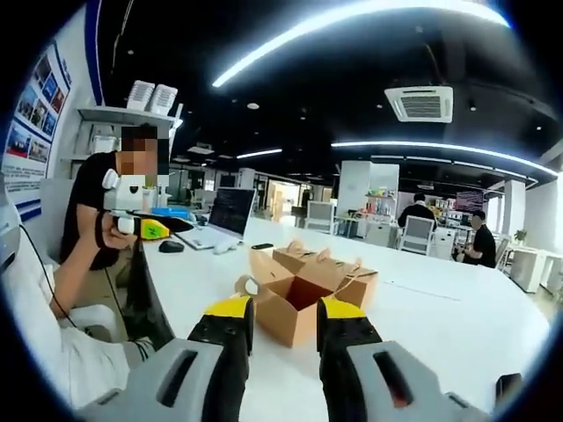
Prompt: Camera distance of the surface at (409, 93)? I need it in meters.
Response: Approximately 1.47 m

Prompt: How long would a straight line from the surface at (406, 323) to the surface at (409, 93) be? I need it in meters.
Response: Approximately 2.35 m

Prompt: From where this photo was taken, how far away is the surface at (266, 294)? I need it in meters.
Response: Approximately 0.28 m

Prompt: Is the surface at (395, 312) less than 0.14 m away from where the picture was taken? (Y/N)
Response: N

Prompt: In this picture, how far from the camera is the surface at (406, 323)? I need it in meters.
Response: Approximately 0.29 m

